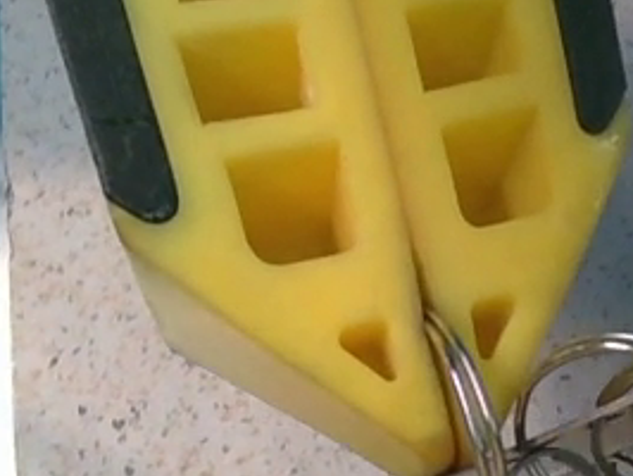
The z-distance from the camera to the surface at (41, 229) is 35.2 centimeters.
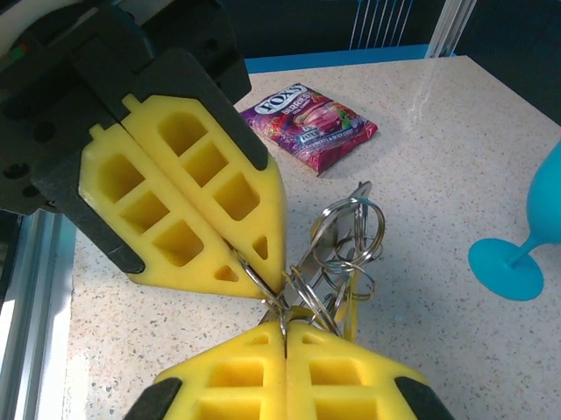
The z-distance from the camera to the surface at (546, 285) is 34.8 centimeters.
